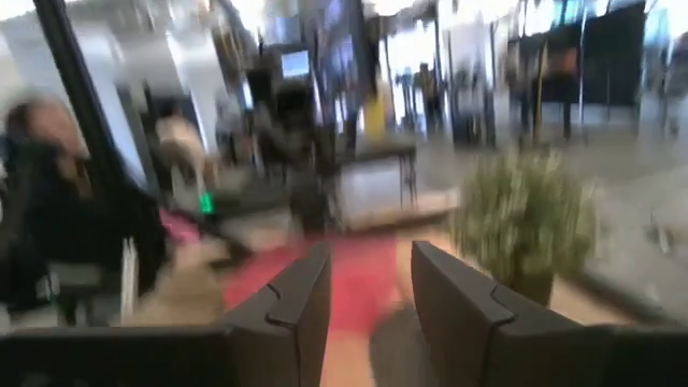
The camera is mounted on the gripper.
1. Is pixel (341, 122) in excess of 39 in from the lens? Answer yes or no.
No
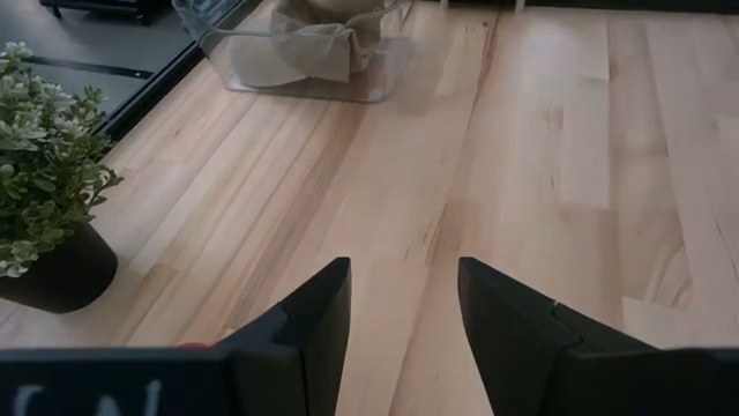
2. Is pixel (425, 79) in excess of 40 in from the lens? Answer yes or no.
No
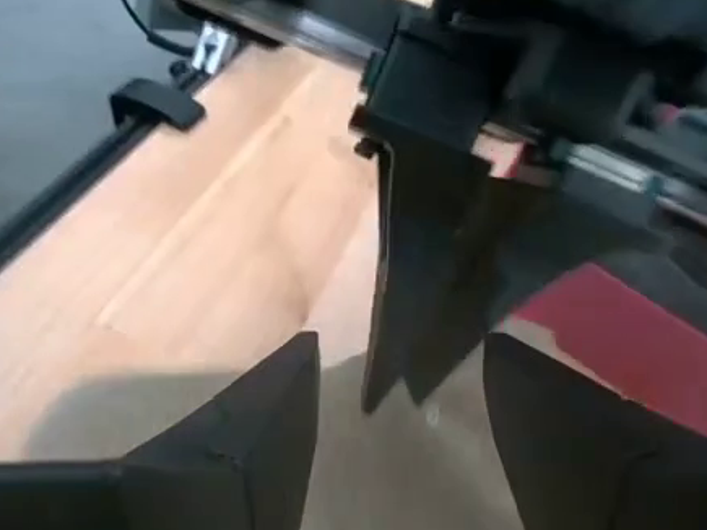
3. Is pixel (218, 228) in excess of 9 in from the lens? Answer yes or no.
Yes
